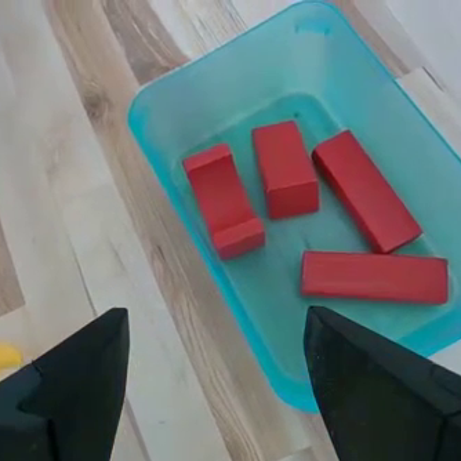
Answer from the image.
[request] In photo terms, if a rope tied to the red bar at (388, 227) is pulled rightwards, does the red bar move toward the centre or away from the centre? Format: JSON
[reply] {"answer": "away from the centre"}
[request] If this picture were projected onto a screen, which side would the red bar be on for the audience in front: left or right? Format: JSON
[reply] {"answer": "right"}
